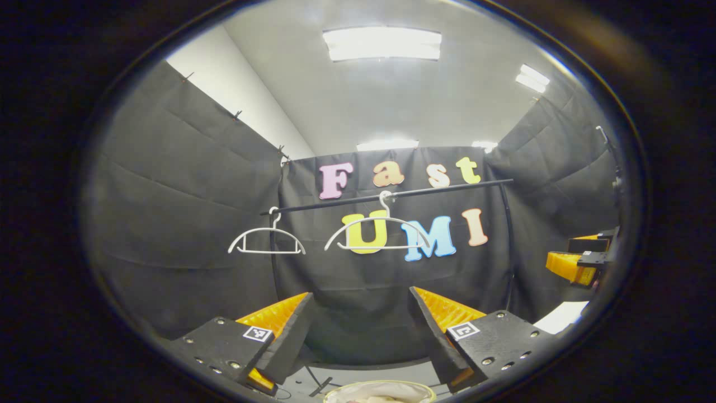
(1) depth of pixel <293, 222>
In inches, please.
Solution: Pixel <293, 222> sits about 48.0 inches away.
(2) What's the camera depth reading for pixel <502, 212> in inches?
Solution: The camera is 38.7 inches from pixel <502, 212>.
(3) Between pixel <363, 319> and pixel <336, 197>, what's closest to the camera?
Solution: It's pixel <363, 319>.
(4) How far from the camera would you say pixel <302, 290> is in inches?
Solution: It's about 39.6 inches away.
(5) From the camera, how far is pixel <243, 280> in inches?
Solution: Close to 31.4 inches.
